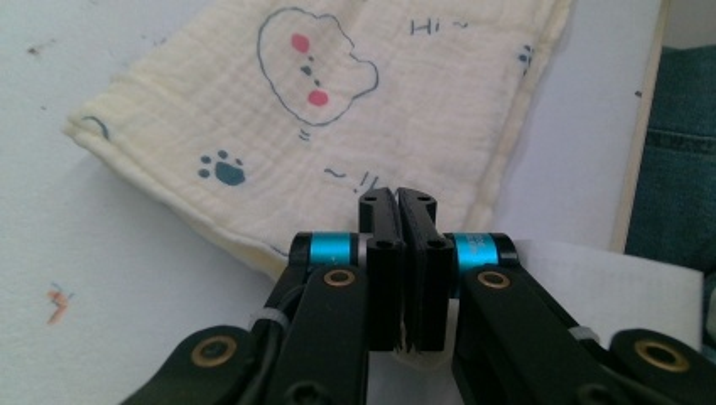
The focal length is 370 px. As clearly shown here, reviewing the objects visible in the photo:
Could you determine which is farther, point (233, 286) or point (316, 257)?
point (233, 286)

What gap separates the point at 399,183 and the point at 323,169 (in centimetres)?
3.2

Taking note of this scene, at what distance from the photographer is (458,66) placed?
0.154 m

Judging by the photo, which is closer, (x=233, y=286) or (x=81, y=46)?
(x=233, y=286)

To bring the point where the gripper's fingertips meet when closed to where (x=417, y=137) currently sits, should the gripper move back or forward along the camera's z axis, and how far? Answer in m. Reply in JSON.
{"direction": "forward", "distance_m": 0.026}

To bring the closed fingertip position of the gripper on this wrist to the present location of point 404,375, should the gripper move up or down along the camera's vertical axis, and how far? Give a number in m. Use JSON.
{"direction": "down", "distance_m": 0.033}

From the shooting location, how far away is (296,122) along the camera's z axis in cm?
14.1

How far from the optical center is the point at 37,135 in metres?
0.150

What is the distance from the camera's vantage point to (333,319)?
6.2cm

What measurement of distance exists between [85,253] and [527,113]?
0.171 metres

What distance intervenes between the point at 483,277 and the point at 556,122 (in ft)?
0.327

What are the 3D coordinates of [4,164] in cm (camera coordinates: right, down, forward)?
(-13.9, -1.5, 14.3)

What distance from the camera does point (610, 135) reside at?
0.140 meters

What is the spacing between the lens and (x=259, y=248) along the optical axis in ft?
0.369

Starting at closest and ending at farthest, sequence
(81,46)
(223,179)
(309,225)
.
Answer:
(309,225), (223,179), (81,46)

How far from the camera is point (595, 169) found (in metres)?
0.133

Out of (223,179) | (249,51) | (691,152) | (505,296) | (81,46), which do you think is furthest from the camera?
(691,152)

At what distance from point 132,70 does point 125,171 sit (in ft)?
0.138

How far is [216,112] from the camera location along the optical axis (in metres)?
0.134

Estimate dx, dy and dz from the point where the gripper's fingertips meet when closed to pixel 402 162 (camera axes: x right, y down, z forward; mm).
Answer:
(7, -22, 21)

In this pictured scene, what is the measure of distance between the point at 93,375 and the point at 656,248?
0.308 metres

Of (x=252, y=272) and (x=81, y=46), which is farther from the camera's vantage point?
(x=81, y=46)

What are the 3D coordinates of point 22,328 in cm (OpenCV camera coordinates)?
(-10.3, 3.9, 11.2)

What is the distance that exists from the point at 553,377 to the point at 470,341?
23 millimetres

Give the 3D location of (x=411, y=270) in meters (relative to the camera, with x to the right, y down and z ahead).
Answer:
(0.012, 0.016, 0.085)

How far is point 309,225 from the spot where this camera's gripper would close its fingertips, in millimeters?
27

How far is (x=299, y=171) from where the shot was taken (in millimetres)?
132
